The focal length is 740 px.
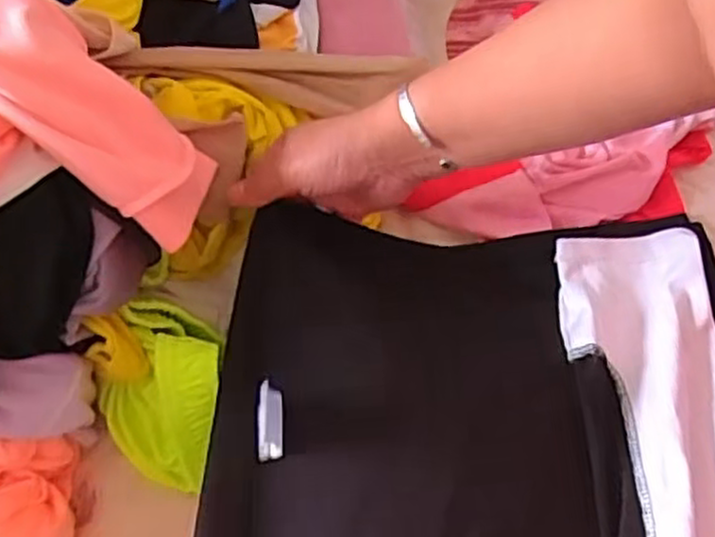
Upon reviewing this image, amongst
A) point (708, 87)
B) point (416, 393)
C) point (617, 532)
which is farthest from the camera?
point (416, 393)

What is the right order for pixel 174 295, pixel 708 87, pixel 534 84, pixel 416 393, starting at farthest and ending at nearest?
pixel 174 295 > pixel 416 393 > pixel 534 84 > pixel 708 87

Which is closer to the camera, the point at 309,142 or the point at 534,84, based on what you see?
the point at 534,84

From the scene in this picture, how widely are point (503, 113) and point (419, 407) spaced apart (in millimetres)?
183

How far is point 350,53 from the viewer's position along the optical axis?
1.807ft

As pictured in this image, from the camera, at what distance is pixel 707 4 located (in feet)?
1.024

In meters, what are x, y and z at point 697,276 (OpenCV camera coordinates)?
(0.231, 0.005, 0.485)

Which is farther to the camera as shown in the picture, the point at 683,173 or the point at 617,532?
the point at 683,173

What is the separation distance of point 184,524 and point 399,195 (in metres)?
0.237

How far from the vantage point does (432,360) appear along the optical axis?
469 mm

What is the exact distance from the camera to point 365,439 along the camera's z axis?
1.457 feet

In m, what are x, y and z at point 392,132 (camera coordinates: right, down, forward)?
(0.022, -0.082, 0.433)

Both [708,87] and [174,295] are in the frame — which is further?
[174,295]

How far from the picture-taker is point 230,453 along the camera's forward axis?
0.428m

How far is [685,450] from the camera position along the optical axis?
432mm

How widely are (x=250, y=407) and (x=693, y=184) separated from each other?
1.219 feet

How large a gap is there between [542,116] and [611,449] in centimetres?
20.0

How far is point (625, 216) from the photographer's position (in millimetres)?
531

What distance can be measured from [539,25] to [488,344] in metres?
0.207

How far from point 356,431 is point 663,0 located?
0.288m

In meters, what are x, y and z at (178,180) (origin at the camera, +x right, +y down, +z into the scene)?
(-0.105, -0.055, 0.450)

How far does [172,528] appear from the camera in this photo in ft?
1.581

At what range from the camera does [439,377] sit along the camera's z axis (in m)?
0.466
